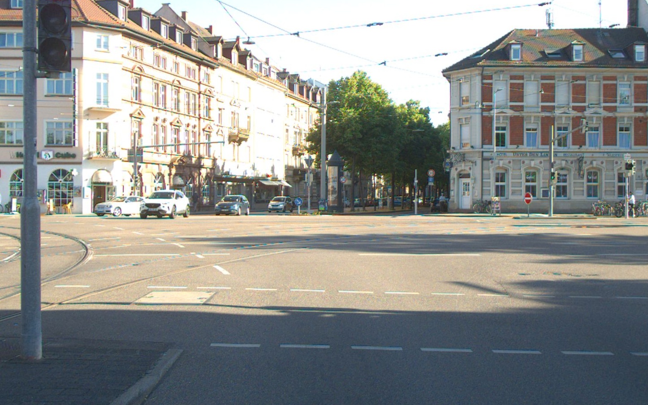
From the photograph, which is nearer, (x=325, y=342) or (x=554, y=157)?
(x=325, y=342)

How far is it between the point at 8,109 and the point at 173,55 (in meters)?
16.4

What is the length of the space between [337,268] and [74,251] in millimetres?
7074

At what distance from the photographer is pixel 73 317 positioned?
8154mm

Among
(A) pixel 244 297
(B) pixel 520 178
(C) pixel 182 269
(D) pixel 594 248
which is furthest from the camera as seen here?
(B) pixel 520 178

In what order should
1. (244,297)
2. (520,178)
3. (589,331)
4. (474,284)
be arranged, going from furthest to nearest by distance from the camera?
1. (520,178)
2. (474,284)
3. (244,297)
4. (589,331)

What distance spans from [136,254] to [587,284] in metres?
9.54

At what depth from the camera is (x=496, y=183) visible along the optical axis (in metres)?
58.1

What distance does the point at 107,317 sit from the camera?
8128 millimetres

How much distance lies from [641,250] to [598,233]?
6.24 metres

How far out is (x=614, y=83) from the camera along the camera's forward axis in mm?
57860

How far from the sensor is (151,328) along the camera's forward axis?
7.68 metres

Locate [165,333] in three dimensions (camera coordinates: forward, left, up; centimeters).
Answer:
(742, 162, -127)

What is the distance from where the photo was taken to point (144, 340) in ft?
23.3

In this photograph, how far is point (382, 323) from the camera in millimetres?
8277

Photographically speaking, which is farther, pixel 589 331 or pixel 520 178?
pixel 520 178

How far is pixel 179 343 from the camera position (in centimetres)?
713

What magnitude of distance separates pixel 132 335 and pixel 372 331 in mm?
2503

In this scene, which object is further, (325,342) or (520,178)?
(520,178)

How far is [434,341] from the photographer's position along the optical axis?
7.40m

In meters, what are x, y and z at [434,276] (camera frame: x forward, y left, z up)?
(12.97, -1.97, -1.26)

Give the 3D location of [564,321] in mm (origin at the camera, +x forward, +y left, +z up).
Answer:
(8794, -2927, -1377)

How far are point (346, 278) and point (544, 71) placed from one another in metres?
50.1
